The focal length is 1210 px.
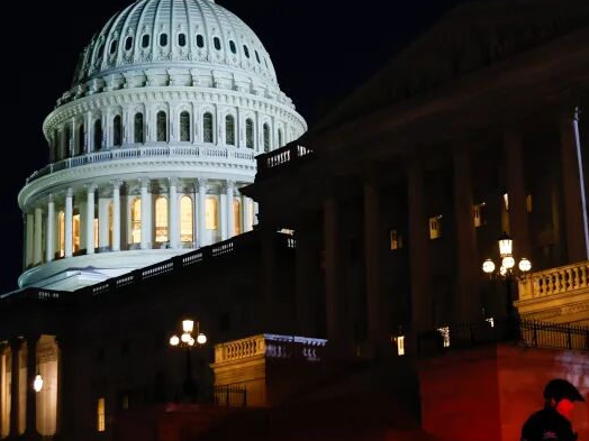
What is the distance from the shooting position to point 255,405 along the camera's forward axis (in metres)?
46.0

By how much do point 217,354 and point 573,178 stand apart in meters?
15.7

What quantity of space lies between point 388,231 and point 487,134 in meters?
9.97

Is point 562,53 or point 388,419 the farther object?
point 562,53

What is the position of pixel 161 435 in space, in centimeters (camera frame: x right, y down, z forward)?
(-464, 753, 4228)

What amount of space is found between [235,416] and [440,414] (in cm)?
1080

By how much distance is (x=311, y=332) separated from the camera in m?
62.3

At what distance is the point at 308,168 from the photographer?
205 ft

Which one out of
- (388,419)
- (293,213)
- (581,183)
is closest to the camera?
(388,419)

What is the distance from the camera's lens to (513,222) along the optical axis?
48047mm

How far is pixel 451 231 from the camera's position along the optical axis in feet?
184

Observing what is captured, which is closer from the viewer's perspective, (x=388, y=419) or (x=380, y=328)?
(x=388, y=419)

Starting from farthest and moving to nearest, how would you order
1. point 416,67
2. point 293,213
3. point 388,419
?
1. point 293,213
2. point 416,67
3. point 388,419

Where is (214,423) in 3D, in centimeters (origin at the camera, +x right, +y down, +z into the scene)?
(-286, 724, 4300)

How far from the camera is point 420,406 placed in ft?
119

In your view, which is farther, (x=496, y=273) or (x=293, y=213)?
(x=293, y=213)

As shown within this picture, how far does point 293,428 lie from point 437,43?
21478mm

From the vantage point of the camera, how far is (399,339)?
49691mm

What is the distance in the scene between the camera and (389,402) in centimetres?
3851

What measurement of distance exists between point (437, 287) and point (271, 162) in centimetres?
1434

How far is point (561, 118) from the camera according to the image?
154 feet

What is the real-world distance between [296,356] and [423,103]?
1333cm

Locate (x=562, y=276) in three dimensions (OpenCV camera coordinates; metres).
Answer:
(8.15, 1.70, 36.35)
